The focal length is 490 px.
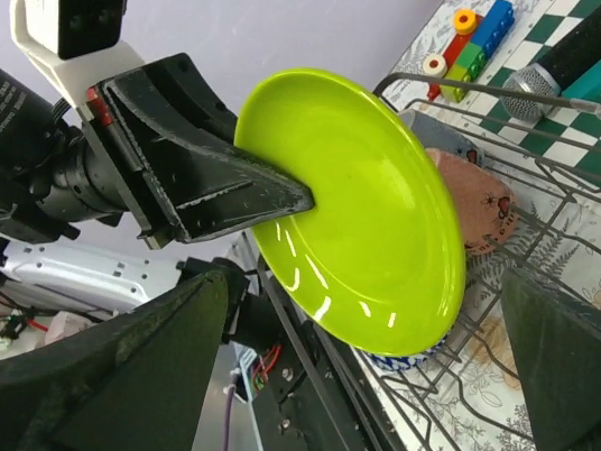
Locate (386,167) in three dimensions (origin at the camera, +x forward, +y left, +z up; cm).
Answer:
(21.7, -3.9, 2.6)

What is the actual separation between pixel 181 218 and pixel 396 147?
0.469 feet

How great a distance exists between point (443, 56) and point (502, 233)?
27.5 cm

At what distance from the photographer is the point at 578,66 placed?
1.327ft

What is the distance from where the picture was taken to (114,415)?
3.51 inches

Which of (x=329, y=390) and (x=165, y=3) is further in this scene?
(x=165, y=3)

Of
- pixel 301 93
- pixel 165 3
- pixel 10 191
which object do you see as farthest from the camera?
pixel 165 3

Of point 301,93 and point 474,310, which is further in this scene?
point 474,310

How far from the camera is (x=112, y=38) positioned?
0.947 feet

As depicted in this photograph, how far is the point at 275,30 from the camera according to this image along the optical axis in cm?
77.4

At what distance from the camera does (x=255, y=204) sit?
0.907 feet

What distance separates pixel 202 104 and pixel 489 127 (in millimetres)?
336

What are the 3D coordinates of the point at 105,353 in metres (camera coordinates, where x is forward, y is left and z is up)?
(0.088, 0.033, -0.022)

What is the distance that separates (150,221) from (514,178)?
0.30m

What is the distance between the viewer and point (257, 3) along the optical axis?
0.75m

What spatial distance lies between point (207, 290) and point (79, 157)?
0.22 m

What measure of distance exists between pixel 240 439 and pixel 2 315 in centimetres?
48.7

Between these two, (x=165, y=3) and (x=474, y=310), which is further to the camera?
(x=165, y=3)

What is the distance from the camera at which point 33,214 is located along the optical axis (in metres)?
0.36

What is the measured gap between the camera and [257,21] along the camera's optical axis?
0.76 m

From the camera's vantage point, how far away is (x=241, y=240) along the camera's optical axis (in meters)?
0.89

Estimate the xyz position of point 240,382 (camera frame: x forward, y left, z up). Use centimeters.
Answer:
(66.5, 7.8, -20.9)

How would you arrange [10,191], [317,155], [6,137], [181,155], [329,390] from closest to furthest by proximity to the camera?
[317,155] → [181,155] → [6,137] → [10,191] → [329,390]
